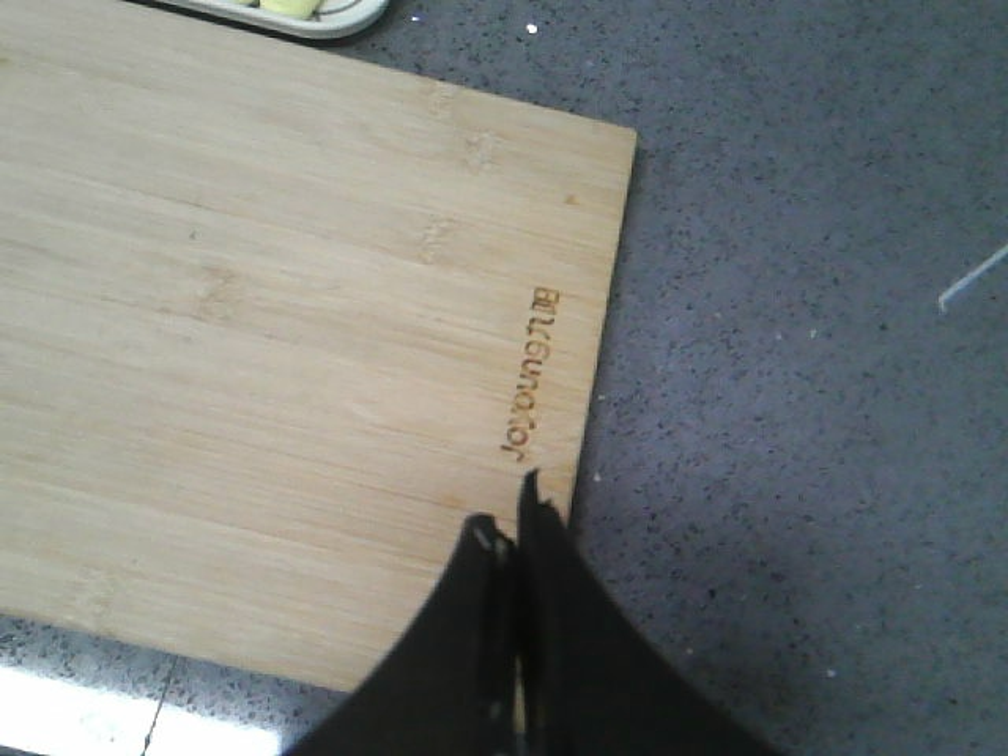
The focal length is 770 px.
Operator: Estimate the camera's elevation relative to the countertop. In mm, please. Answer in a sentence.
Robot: The camera is at 284 mm.
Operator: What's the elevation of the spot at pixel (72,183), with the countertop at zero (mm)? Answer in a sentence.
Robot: It's 17 mm up.
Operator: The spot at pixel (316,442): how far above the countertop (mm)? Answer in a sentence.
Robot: It's 17 mm up.
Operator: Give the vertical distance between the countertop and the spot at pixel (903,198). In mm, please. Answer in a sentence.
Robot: It's 0 mm up.
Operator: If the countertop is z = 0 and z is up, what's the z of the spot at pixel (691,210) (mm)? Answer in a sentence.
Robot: It's 0 mm up.
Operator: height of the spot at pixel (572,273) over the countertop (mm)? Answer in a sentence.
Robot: Its height is 17 mm.
